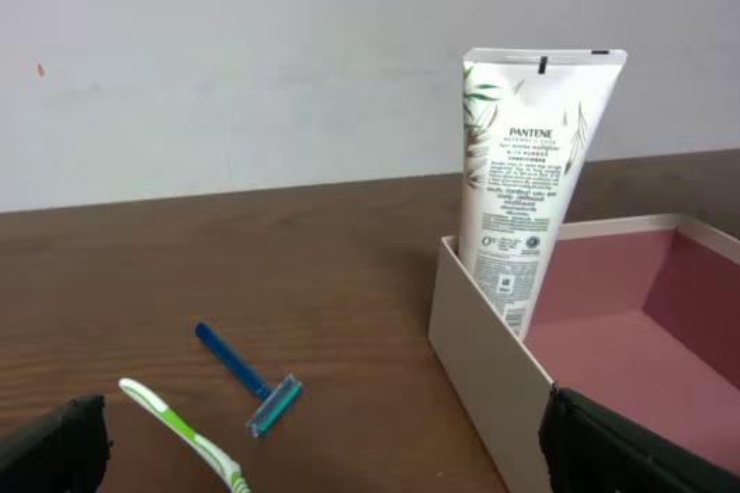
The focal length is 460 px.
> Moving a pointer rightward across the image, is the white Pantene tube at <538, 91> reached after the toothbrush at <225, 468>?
Yes
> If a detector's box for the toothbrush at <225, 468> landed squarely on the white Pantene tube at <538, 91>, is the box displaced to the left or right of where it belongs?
Right
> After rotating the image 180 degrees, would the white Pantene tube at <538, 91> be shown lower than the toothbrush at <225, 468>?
Yes
